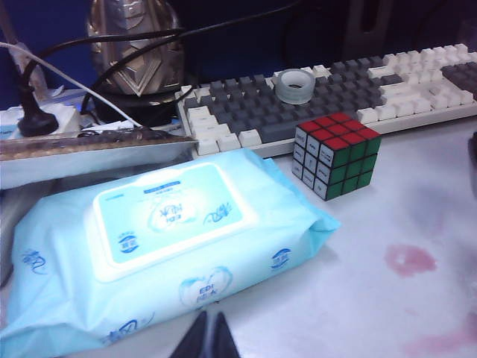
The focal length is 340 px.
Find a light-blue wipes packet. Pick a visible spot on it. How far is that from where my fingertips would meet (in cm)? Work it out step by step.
Where the fingertips would meet: at (211, 315), depth ≈ 9.5 cm
Light-blue wipes packet: at (149, 246), depth ≈ 21.0 cm
Forward = object depth − fingertip depth = 21.0 − 9.5 = 11.5 cm
Right of the fingertips ≈ -5.0 cm
Down from the fingertips ≈ 0.3 cm
Distance = √(forward² + right² + down²) = √(11.5² + (-5.0)² + 0.3²) = 12.5 cm
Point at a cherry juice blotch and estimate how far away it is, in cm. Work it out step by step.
Pixel: (408, 260)
Edge pixels: (385, 261), (435, 261)
Span in the image = 435 − 385 = 50 px
Physical span ≈ 3.7 cm
Depth = focal length × physical span / span in the image = 340 × 3.7 / 50 = 25.2 cm
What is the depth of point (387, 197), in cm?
32.4
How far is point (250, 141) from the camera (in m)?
0.334
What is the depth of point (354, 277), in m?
0.254
